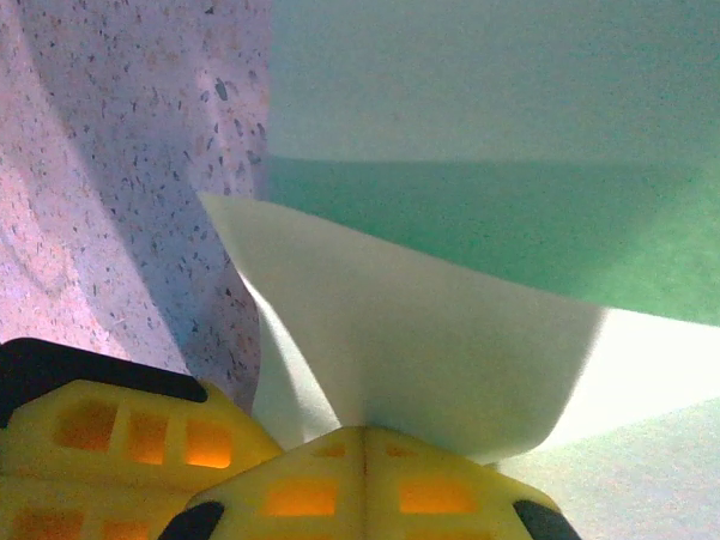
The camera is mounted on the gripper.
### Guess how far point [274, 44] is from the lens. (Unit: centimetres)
Looks like 8.9 centimetres.

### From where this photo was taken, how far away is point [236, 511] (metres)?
0.061 metres or so.

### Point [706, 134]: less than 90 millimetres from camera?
yep

